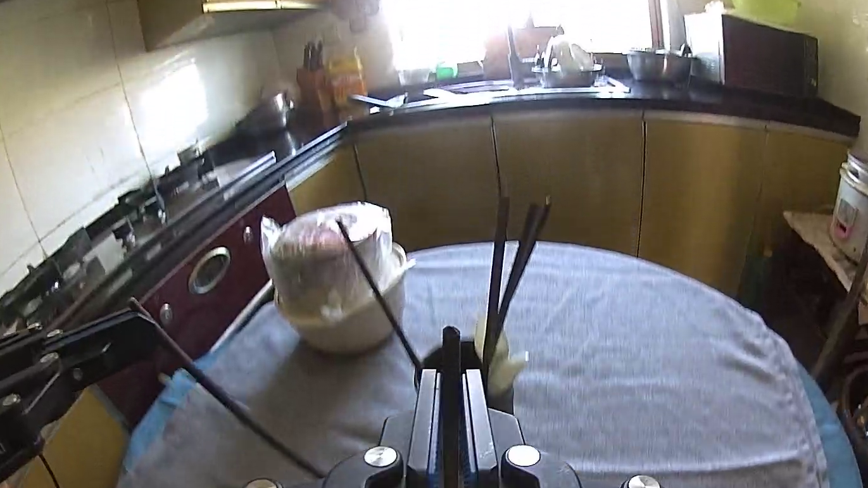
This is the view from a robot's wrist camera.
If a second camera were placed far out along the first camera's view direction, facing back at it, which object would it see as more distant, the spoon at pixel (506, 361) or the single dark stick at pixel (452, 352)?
the single dark stick
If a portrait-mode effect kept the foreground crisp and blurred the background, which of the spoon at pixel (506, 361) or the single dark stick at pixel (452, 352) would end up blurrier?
the spoon
